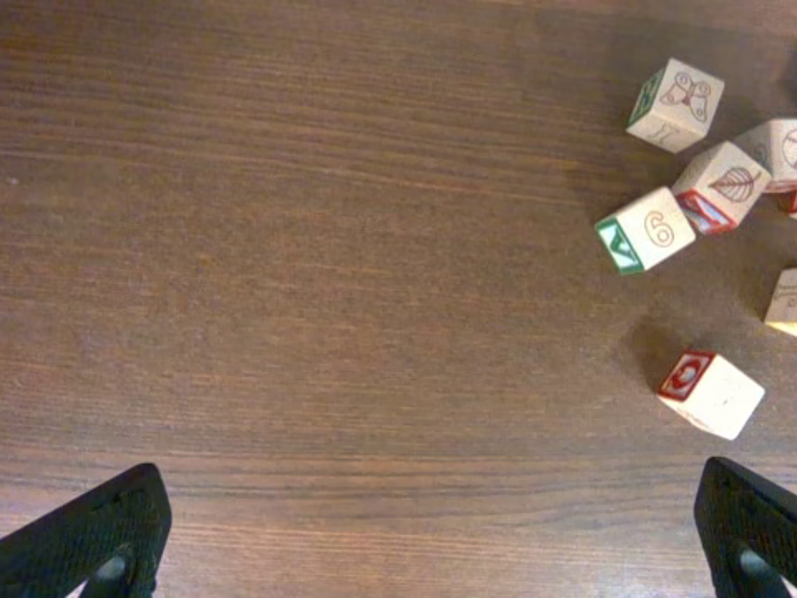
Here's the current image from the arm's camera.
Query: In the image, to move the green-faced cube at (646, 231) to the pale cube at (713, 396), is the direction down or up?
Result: down
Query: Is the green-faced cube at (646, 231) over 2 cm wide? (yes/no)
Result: yes
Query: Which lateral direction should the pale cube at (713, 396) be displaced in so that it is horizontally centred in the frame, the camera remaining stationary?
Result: left
